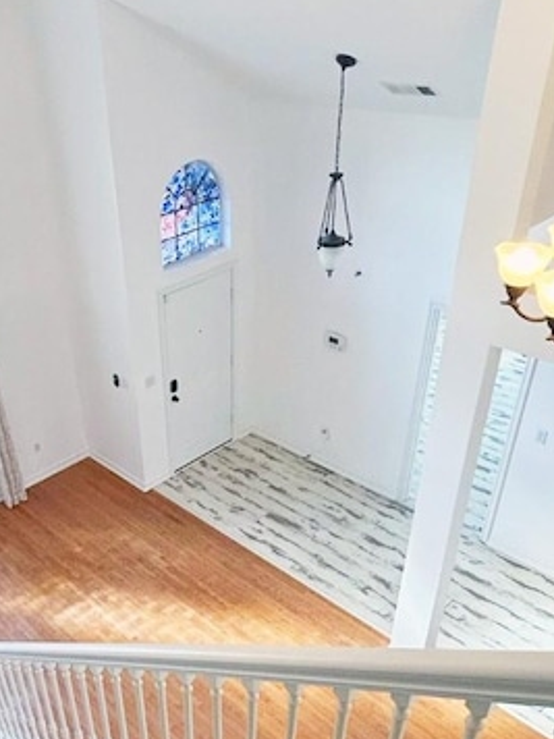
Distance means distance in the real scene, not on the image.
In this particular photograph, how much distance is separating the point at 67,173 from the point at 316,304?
2.44 meters

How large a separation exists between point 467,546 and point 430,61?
363cm

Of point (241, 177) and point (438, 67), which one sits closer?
point (438, 67)

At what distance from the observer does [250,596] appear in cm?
571

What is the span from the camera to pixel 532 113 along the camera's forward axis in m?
3.81

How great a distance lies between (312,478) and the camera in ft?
24.0

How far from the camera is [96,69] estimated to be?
18.3 ft

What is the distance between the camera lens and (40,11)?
227 inches

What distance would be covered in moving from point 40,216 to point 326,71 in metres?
2.52

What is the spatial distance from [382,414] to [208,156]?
2629 mm

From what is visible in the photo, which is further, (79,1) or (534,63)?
(79,1)

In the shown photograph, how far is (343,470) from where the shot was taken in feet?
24.1

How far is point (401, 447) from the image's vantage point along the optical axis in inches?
271

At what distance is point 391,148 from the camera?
6.25 m

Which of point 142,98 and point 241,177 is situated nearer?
point 142,98

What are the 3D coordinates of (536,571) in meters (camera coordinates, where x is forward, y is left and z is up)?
(6.20, -1.98, -1.62)

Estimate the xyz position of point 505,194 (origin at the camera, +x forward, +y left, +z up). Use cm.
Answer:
(400, -102, 77)

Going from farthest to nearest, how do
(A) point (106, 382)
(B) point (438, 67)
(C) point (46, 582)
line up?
(A) point (106, 382), (C) point (46, 582), (B) point (438, 67)

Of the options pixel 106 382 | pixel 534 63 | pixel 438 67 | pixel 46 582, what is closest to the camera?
pixel 534 63

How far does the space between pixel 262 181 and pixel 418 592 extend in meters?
3.93

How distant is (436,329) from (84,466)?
345 cm

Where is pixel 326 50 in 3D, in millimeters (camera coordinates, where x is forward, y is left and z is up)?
(5182, -244, 1897)

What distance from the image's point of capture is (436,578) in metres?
4.75
